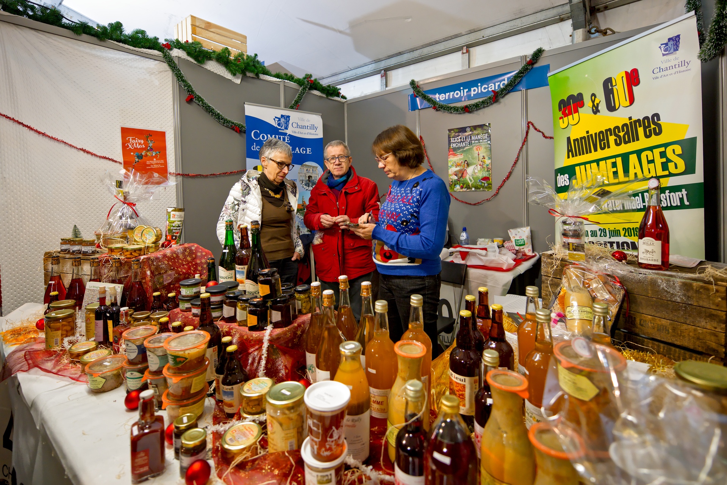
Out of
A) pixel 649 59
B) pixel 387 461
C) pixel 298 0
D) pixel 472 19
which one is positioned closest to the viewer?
pixel 387 461

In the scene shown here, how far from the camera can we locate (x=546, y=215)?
3260 mm

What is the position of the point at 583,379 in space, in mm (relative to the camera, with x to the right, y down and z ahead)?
(363, 226, 539)

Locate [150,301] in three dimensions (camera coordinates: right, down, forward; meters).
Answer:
(-1.11, 0.31, 1.71)

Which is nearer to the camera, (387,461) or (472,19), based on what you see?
(387,461)

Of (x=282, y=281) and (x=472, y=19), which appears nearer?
(x=282, y=281)

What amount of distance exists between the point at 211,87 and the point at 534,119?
329 cm

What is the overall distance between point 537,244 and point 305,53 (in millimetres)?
4369

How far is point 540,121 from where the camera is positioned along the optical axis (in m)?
3.29

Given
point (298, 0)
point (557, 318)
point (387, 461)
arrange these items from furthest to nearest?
point (298, 0)
point (557, 318)
point (387, 461)

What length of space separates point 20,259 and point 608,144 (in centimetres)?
439

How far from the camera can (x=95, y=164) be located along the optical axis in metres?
2.71

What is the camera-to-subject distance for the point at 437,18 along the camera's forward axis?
166 inches

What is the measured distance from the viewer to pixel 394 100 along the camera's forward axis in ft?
13.8

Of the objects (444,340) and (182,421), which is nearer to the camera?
(182,421)

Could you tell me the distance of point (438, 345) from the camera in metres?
2.25

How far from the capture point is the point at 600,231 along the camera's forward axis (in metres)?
2.42

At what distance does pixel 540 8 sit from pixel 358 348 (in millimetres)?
5019

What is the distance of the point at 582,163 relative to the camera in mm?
2627

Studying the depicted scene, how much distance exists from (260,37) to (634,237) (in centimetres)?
483

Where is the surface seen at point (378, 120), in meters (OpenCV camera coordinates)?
(0.20, -1.63, 4.36)

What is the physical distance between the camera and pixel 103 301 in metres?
1.53

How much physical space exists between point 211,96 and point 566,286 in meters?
3.53
